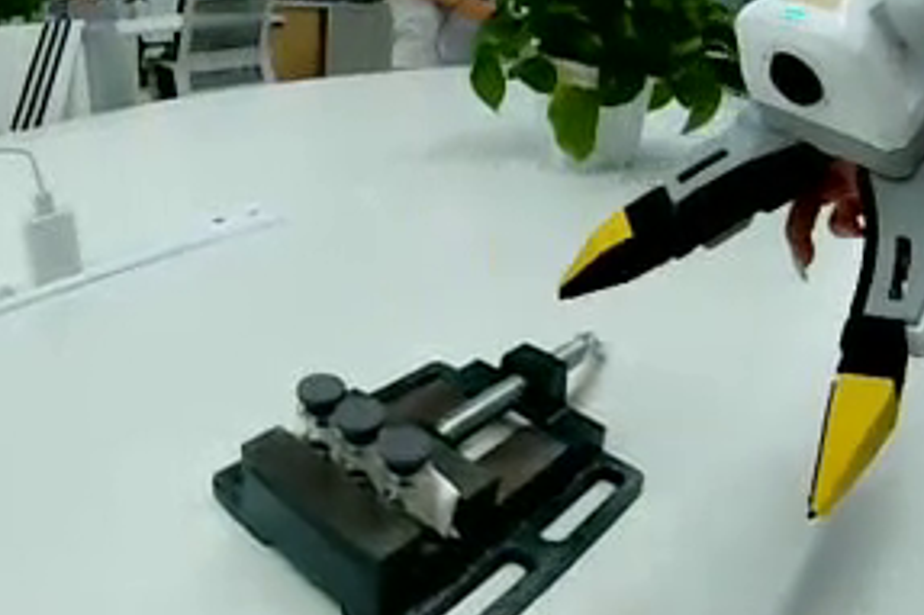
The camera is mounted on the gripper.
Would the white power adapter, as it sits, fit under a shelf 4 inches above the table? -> yes
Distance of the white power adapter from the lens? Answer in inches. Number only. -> 17.2
